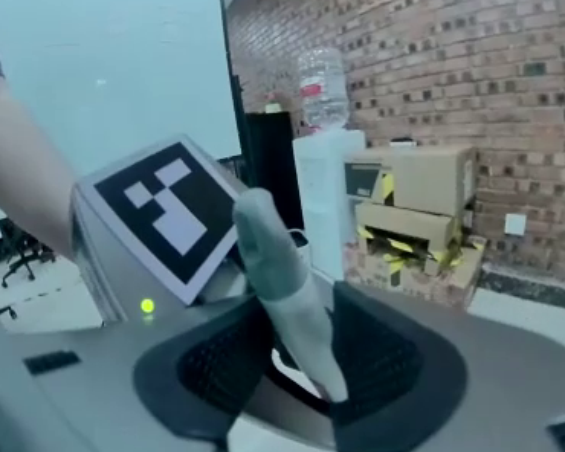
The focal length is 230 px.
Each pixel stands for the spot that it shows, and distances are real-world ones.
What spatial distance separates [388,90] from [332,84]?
1.008 ft

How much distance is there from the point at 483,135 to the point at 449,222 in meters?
0.45

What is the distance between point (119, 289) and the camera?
86 millimetres

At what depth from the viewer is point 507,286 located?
0.83 metres

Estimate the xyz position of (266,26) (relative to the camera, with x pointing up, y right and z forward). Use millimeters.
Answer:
(1638, -176, 1457)

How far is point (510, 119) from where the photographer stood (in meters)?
0.58

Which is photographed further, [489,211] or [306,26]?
[306,26]

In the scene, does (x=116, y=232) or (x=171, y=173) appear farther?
(x=171, y=173)

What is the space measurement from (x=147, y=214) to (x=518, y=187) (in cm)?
118.0

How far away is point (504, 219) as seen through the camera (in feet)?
2.50

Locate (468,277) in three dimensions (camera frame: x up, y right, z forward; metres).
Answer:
(-0.225, 0.667, 0.709)

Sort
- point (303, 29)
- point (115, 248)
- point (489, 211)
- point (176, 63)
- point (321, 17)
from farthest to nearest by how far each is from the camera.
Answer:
point (303, 29) > point (321, 17) > point (489, 211) > point (176, 63) > point (115, 248)

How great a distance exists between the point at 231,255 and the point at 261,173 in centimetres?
164.2

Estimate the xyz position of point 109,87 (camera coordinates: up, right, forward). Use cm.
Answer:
(36.8, -52.4, 51.1)

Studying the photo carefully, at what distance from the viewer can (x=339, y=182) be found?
106.6cm

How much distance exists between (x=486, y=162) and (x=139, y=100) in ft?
4.39

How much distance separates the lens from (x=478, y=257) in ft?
2.53

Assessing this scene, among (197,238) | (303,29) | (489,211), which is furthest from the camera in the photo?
(303,29)

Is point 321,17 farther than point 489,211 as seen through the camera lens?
Yes

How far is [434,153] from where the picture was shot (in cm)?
67.5

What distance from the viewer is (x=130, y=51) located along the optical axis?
1.656 feet

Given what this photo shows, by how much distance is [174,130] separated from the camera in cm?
67.3

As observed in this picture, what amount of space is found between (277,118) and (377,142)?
0.84m
